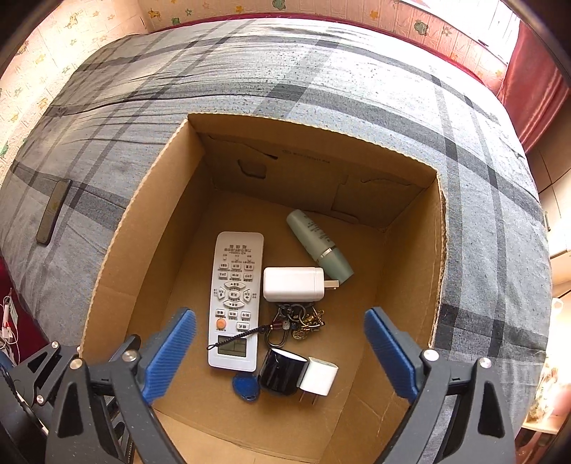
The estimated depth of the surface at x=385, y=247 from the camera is 9 in.
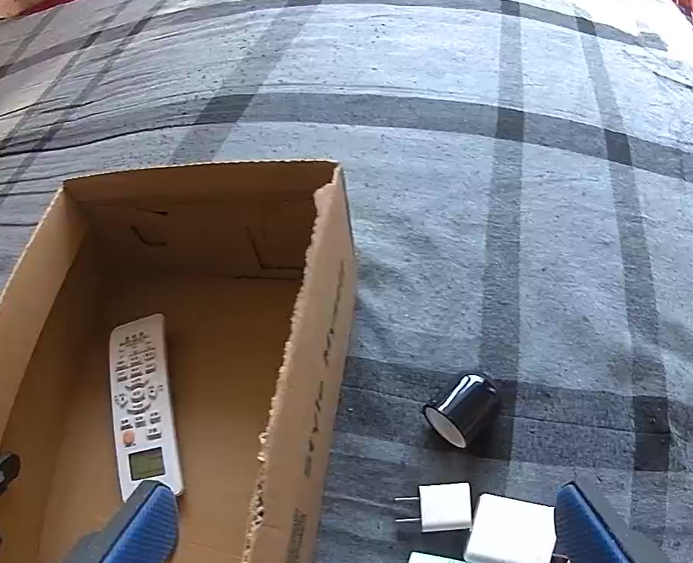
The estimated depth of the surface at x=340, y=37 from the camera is 22 in.
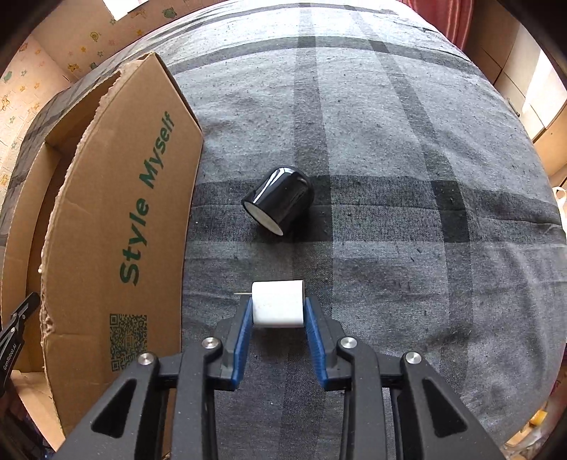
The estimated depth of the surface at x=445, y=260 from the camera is 5 in.
